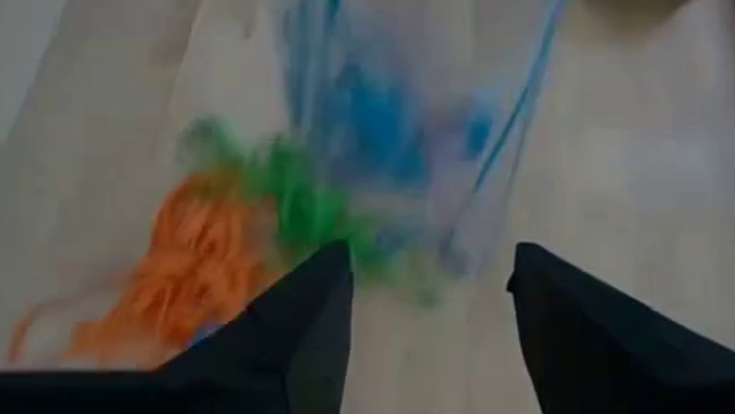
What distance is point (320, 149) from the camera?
1.212 feet

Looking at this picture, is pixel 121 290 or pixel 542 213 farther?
pixel 542 213

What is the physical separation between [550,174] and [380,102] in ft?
0.472

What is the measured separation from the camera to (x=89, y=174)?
326mm

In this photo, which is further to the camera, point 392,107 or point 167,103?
point 392,107

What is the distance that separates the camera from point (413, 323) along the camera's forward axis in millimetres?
344

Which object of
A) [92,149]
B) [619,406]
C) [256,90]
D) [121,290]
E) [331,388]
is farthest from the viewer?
[256,90]

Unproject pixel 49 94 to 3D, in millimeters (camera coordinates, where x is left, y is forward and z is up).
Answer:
(203, 338, 72)

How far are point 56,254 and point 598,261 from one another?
0.360 metres

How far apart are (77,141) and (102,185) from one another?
0.034 meters

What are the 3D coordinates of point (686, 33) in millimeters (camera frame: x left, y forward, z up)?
(-317, 509, 172)

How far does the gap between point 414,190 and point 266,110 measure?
4.68 inches

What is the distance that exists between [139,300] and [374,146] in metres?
0.183

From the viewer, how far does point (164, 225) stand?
1.044 ft

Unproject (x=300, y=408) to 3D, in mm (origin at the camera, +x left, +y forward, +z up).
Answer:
(9, 70, -26)

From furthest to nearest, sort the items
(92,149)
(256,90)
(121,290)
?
1. (256,90)
2. (92,149)
3. (121,290)

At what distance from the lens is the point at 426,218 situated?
1.220 ft

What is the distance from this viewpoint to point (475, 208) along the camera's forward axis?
0.384 m

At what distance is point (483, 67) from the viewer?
433 mm

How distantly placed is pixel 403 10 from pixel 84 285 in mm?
311

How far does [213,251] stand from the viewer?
0.311m

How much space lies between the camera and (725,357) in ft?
0.201

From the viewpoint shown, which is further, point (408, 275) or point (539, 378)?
point (408, 275)
